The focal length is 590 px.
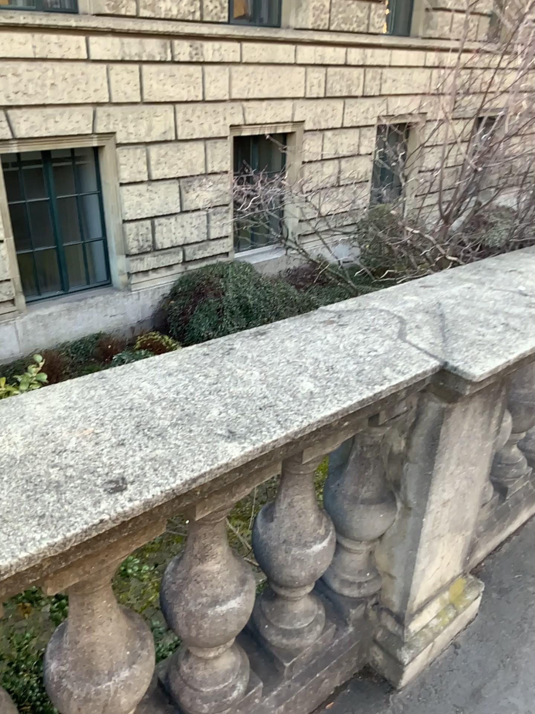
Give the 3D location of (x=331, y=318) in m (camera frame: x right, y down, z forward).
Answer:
(0.14, -0.07, 1.29)

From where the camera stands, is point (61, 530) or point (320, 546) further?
point (320, 546)

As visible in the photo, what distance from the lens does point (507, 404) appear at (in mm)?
1578

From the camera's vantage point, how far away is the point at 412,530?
153 cm

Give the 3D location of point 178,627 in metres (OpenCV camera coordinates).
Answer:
(-0.18, 0.58, 1.23)

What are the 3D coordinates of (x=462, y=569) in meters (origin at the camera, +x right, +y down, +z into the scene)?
(0.65, 0.73, 1.96)

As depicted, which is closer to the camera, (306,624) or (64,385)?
(64,385)

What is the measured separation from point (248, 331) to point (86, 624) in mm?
604

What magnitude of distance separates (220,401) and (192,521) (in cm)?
33

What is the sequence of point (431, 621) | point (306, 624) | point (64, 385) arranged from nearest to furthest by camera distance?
1. point (64, 385)
2. point (306, 624)
3. point (431, 621)

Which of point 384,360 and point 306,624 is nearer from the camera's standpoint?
point 384,360

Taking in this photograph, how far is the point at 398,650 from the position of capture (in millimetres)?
1664

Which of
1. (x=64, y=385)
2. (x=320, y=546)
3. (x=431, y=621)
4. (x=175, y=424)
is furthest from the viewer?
(x=431, y=621)

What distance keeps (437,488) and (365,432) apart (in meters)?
0.23

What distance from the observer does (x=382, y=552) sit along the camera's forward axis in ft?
5.30

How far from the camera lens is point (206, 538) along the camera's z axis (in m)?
1.16

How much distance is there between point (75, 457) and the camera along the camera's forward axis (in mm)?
781

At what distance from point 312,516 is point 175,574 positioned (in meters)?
0.33

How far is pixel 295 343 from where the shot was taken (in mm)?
1159

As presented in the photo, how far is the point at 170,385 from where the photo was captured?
3.16ft

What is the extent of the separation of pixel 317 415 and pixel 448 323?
1.69 ft

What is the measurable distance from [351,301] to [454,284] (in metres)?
0.36

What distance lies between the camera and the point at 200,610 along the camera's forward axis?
46.6 inches
